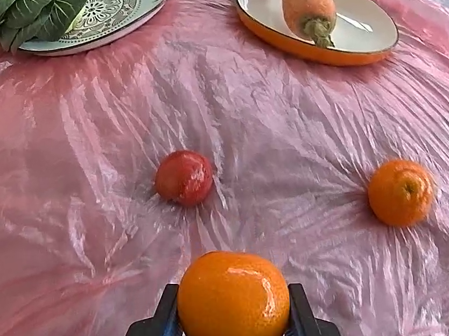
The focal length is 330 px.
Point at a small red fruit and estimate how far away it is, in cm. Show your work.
Location: (185, 177)
Opposite edges: (158, 168), (211, 187)
Apparent size = sqrt((211 - 158)^2 + (187 - 168)^2) = 56 px
Real size: about 3.3 cm
Distance = focal length * real size / apparent size = 330 * 3.3 / 56 = 19.4 cm
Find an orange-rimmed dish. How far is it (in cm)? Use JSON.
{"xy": [364, 36], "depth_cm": 28.9}
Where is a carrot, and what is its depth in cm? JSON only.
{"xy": [308, 4], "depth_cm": 24.2}
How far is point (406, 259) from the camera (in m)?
0.191
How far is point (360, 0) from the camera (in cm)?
31.2
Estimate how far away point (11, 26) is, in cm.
21.2
